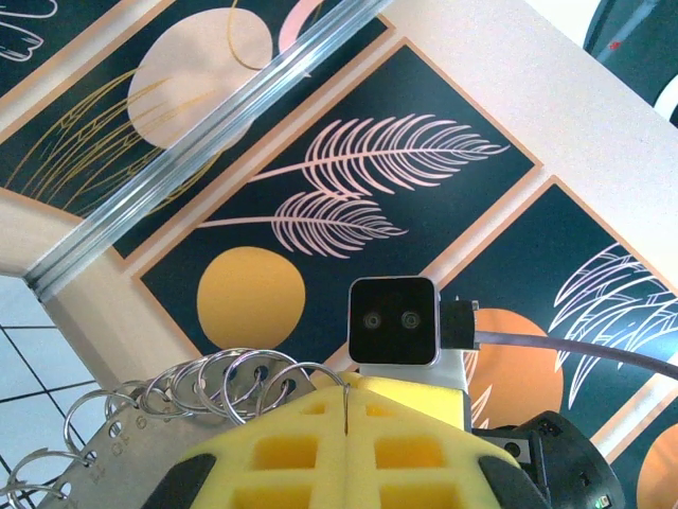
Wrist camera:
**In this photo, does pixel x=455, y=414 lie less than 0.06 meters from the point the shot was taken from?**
nope

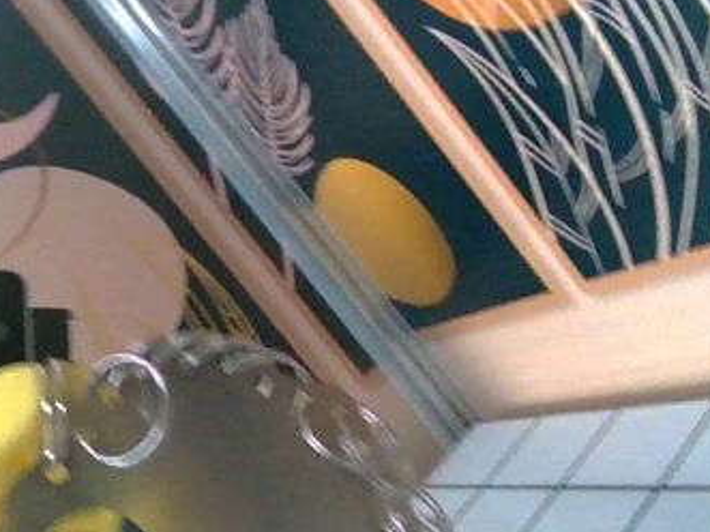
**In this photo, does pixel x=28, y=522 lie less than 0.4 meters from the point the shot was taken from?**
yep

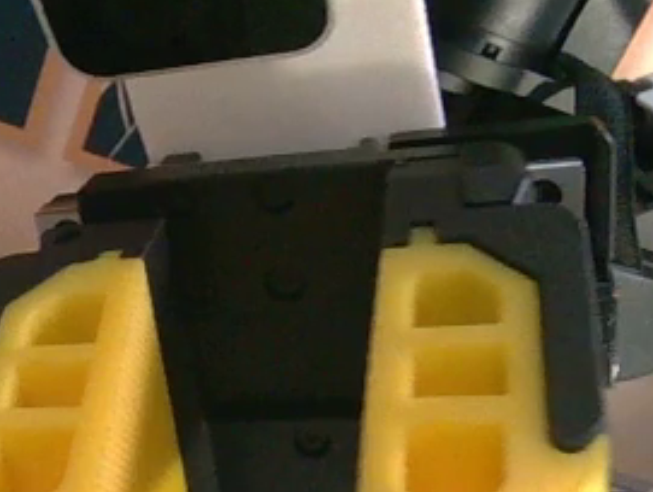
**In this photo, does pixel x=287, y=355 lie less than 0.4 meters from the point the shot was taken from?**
yep

